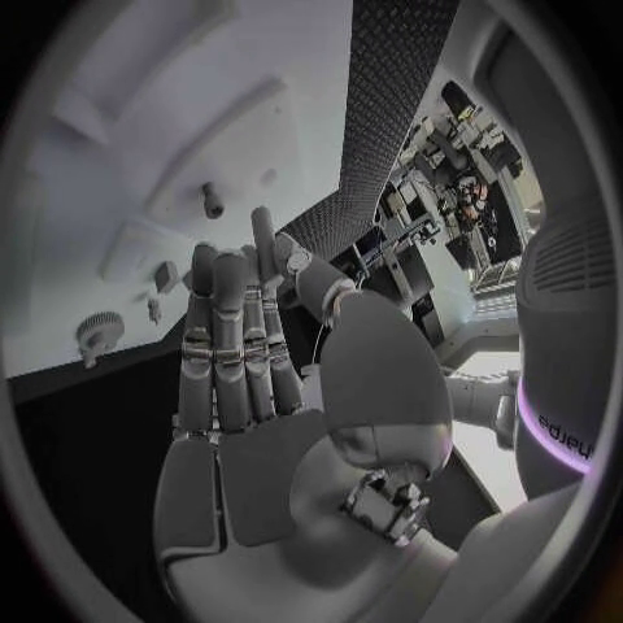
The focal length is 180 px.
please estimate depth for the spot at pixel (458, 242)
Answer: 208 cm
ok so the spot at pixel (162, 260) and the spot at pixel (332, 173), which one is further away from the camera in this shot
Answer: The spot at pixel (332, 173)
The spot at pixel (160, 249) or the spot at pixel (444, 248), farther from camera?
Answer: The spot at pixel (444, 248)
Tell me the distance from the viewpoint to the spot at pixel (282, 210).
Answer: 20 cm
